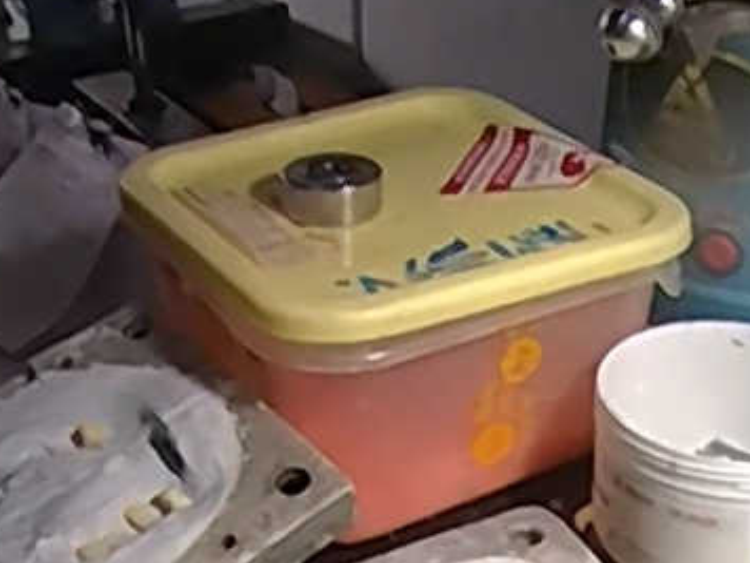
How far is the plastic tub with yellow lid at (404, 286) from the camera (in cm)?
52.2
